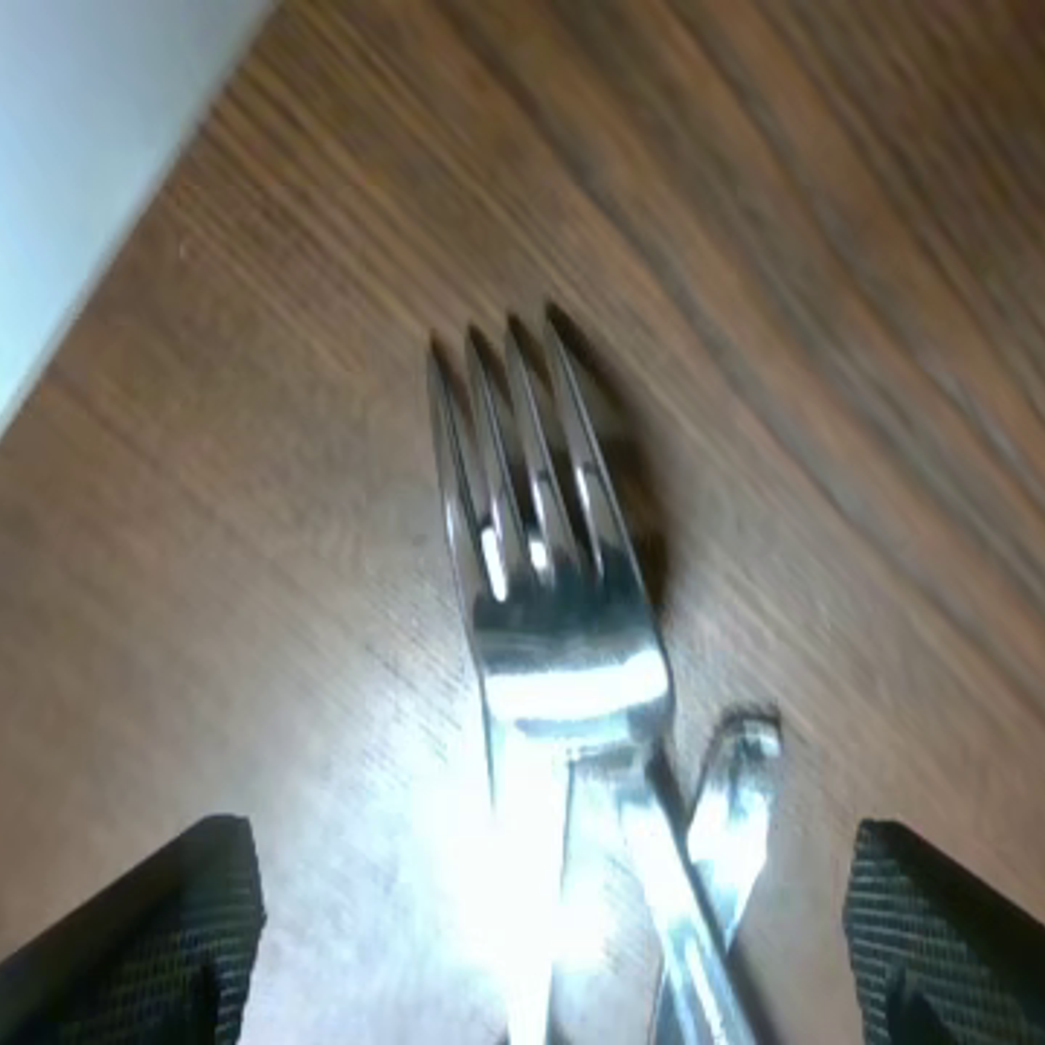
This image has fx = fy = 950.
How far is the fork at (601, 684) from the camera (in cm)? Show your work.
Real size ≈ 2.8 cm
Endpoints: (487, 711), (665, 670)
Apparent size = √((665 − 487)² + (711 − 670)²) = 183 px
Depth = focal length × real size ÷ apparent size = 950 × 2.8 ÷ 183 = 14.5 cm
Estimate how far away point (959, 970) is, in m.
0.070
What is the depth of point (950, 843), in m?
0.162
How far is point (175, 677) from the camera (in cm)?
16.3
